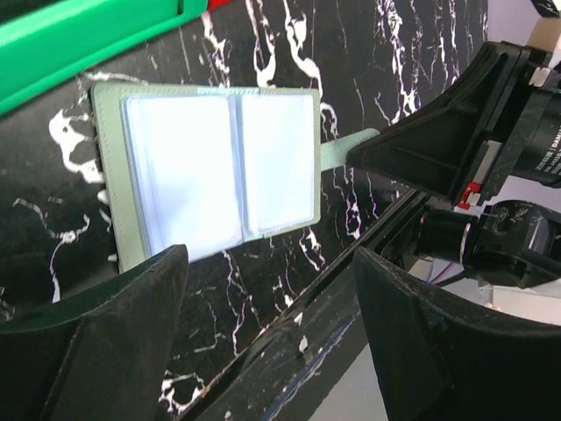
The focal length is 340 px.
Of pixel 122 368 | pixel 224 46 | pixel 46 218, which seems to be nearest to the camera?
pixel 122 368

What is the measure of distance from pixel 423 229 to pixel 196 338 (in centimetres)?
31.0

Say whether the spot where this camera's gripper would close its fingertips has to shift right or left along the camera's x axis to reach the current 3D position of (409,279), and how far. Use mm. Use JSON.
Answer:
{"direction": "right", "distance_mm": 43}

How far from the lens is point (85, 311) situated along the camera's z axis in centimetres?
7.7

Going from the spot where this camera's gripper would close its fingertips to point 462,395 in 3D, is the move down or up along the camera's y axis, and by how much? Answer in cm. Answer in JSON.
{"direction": "down", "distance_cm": 1.7}

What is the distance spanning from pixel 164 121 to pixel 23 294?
0.358 ft

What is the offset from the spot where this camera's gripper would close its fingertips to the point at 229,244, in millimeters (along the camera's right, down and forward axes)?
(-28, 2, 79)

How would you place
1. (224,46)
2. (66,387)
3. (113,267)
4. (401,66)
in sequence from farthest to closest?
(401,66), (224,46), (113,267), (66,387)

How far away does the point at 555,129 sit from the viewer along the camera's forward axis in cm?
20.0

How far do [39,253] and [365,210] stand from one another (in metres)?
0.283

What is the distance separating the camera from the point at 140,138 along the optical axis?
0.587 feet

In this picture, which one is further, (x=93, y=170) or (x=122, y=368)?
(x=93, y=170)

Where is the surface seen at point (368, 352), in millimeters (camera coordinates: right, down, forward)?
(114, 167, 412)

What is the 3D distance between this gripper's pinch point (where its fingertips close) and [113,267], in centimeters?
9.6

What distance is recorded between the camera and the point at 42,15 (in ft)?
0.374

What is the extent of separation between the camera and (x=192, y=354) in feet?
0.770

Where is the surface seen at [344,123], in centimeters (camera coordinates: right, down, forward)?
(6.2, -8.0, 30.5)

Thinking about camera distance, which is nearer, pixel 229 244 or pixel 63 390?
pixel 63 390

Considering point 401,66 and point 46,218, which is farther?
point 401,66

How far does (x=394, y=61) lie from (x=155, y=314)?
1.107ft

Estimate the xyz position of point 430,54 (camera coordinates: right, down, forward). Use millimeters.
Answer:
(181, -183, 392)

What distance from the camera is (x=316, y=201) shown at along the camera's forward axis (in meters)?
0.284

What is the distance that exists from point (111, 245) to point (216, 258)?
7.1cm

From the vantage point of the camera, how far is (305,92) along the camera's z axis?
0.840ft

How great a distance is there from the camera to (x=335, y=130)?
0.299m

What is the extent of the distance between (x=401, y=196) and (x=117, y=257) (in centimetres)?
32.1

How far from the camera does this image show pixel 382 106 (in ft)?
1.125
